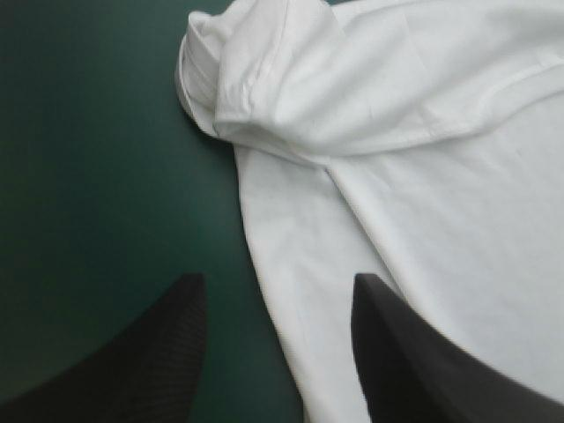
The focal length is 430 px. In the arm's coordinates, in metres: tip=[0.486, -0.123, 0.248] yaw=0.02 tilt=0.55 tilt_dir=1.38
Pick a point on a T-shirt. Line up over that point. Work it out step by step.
T-shirt: pixel (424, 176)
Spot straight below the gripper: (250, 283)
Error right in the image: about 0.122 m
Error up in the image: about 0.069 m
Image right, in the arm's axes = (cos(yaw), sin(yaw)) = (cos(0.02), sin(0.02)) = (1.000, 0.020)
Image up, in the arm's axes = (-sin(yaw), cos(yaw)) = (-0.020, 1.000)
Move = error right * image right + error up * image up = 0.122 * (1.000, 0.020) + 0.069 * (-0.020, 1.000) = (0.121, 0.071) m
Target = tip + move = (0.486, -0.123) + (0.121, 0.071) = (0.607, -0.052) m
Distance to move = sqrt(0.121^2 + 0.071^2) = 0.140 m
Lined up to begin with (within 0.02 m)? 0.140 >= 0.02, so no
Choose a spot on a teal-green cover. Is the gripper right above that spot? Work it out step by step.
Teal-green cover: pixel (88, 176)
Spot straight below the gripper: (250, 283)
Error right in the image: about -0.100 m
Error up in the image: about 0.069 m
Image right, in the arm's axes = (cos(yaw), sin(yaw)) = (cos(0.02), sin(0.02)) = (1.000, 0.020)
Image up, in the arm's axes = (-sin(yaw), cos(yaw)) = (-0.020, 1.000)
Move = error right * image right + error up * image up = -0.100 * (1.000, 0.020) + 0.069 * (-0.020, 1.000) = (-0.101, 0.067) m
Target = tip + move = (0.486, -0.123) + (-0.101, 0.067) = (0.385, -0.056) m
Distance to move = sqrt((-0.101)^2 + 0.067^2) = 0.121 m
Lined up (within 0.02 m)? 0.121 >= 0.02, so no
